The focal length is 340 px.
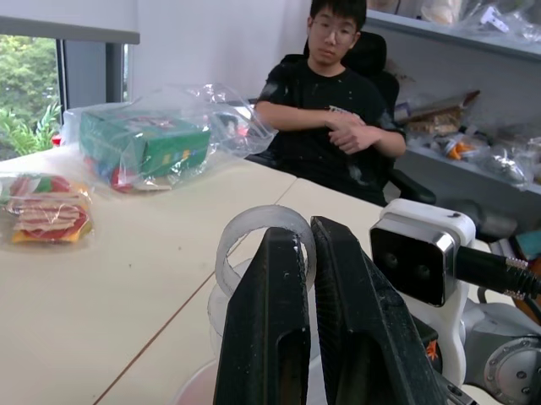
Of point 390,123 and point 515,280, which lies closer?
point 515,280

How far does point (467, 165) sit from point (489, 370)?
131.5 cm

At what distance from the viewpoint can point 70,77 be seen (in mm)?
845

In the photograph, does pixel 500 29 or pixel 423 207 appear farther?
pixel 500 29

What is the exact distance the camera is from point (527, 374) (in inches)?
8.71

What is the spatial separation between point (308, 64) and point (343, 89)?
0.136 metres

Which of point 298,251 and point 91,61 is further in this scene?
point 91,61

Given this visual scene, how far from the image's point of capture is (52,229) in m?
0.355

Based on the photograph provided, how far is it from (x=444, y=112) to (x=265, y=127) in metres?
1.098

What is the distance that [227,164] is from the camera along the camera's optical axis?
0.662 meters

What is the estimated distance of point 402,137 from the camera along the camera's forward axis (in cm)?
106.4

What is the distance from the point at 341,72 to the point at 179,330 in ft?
3.135

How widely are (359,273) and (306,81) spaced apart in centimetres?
106.3

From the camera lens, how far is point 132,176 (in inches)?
18.59

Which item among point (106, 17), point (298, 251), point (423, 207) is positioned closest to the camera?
point (298, 251)

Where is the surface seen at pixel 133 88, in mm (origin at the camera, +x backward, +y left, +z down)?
(-877, 362, -309)

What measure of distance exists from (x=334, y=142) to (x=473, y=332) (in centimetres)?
84.8

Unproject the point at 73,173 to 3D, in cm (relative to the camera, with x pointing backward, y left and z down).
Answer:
(-48.7, 28.8, -4.6)

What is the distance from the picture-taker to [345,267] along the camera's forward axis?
0.071m

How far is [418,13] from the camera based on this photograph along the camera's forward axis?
1.340 metres

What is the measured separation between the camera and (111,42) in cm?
77.2

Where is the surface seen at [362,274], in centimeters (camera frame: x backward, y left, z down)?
(-6.9, -1.9, 1.5)

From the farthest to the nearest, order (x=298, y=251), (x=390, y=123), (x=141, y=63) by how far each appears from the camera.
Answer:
(x=390, y=123) > (x=141, y=63) > (x=298, y=251)
